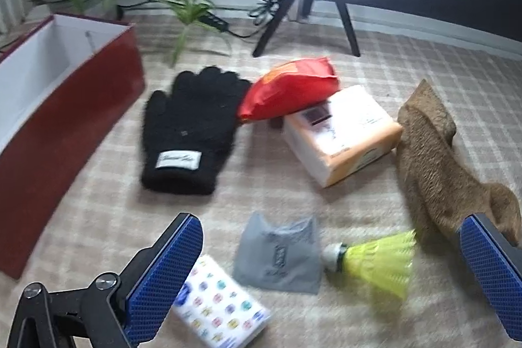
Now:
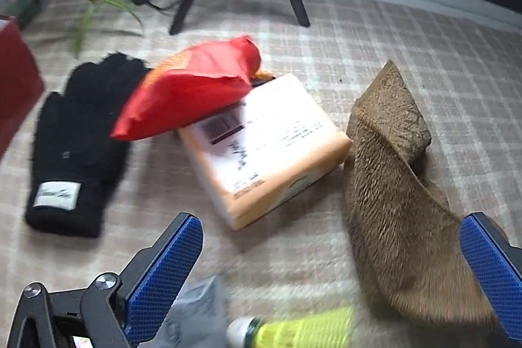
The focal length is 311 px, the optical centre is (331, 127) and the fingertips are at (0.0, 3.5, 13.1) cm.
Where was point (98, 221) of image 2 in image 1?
[213, 182]
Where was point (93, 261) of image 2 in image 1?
[205, 213]
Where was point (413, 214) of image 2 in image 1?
[448, 170]
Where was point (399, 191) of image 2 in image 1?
[438, 151]
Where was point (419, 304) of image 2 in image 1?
[457, 230]
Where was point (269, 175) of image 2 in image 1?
[352, 145]
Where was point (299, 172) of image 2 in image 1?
[370, 145]
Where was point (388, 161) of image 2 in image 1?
[430, 132]
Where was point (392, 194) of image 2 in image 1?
[434, 152]
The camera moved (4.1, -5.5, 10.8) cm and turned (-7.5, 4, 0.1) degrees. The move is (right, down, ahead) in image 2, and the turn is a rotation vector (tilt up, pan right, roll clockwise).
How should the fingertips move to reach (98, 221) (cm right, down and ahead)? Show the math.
Same point in image 1: (213, 182)
Lens distortion: too large to triangulate
Depth by eye ≈ 17.3 cm
Right of the camera ≈ -17.2 cm
Down from the camera ≈ 6.9 cm
From the fingertips = (right, down, depth) - fingertips = (-17.2, 6.9, 17.3) - (0.0, 3.5, 13.1) = (-17.2, 3.4, 4.2) cm
Would the fingertips close on that exact spot? no
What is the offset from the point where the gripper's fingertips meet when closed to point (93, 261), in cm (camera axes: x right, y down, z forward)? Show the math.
Same point in image 1: (205, 213)
Lens distortion: too large to triangulate
Depth by eye ≈ 16.5 cm
Right of the camera ≈ -17.9 cm
Down from the camera ≈ 10.1 cm
From the fingertips = (right, down, depth) - fingertips = (-17.9, 10.1, 16.5) - (0.0, 3.5, 13.1) = (-17.9, 6.6, 3.4) cm
Would the fingertips close on that exact spot? no
